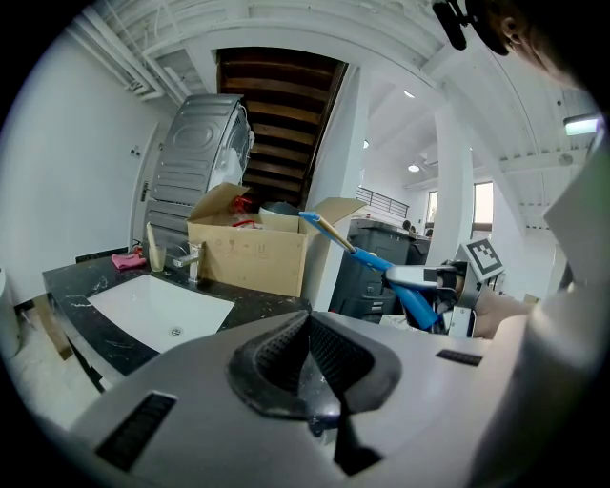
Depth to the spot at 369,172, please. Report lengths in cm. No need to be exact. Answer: 586
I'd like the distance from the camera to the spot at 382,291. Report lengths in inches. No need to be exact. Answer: 38
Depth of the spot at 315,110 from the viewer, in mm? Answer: 1303
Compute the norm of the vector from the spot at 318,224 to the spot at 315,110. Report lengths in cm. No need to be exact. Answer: 189
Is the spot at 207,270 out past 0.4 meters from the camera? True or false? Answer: True
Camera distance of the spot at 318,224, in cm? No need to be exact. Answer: 15
